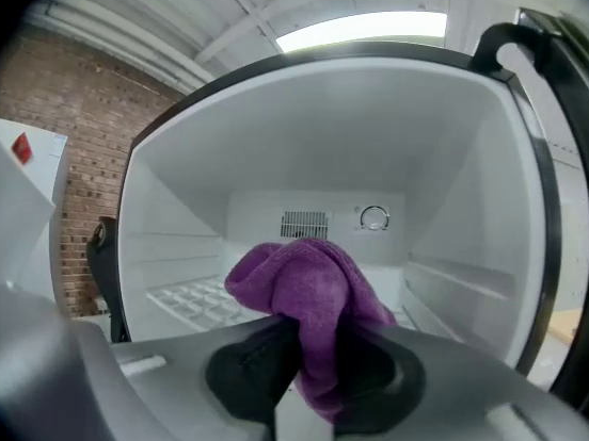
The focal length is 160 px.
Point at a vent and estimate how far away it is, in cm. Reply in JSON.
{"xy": [296, 223], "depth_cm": 27.8}
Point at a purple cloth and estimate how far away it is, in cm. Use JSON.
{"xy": [307, 280], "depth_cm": 9.2}
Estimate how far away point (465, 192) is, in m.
0.07
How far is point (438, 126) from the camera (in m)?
0.08
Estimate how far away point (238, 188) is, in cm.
27.0
